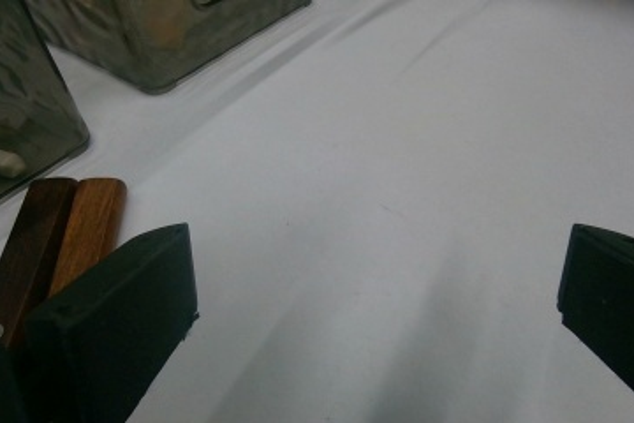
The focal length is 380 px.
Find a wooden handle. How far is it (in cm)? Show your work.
Location: (22, 279)
Edge pixels: (4, 252), (51, 271)
Span in the image = √((51 − 4)² + (271 − 252)²) = 51 px
Physical span ≈ 1.7 cm
Distance from the camera = focal length × physical span ÷ span in the image = 380 × 1.7 ÷ 51 = 12.7 cm
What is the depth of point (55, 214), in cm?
13.4
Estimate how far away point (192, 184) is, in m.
0.162
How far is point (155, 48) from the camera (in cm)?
17.9
